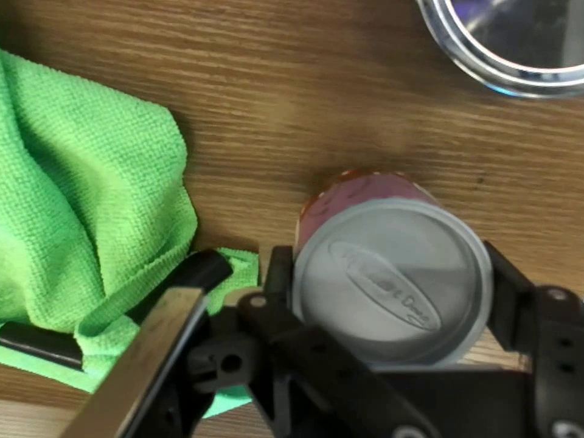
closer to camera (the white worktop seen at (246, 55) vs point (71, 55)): not visible
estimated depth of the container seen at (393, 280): 6 inches
